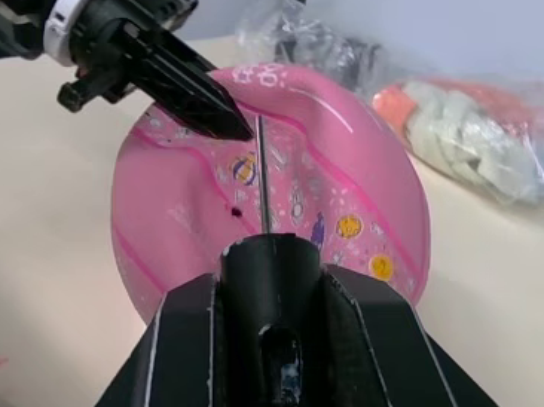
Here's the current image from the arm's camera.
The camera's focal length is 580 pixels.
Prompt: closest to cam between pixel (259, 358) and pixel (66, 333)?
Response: pixel (259, 358)

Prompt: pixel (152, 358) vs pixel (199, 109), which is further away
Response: pixel (199, 109)

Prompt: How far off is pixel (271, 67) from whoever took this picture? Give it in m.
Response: approximately 0.299 m

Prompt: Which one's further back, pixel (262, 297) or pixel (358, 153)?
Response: pixel (358, 153)

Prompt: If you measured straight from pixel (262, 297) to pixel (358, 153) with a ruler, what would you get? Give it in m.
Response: approximately 0.194 m

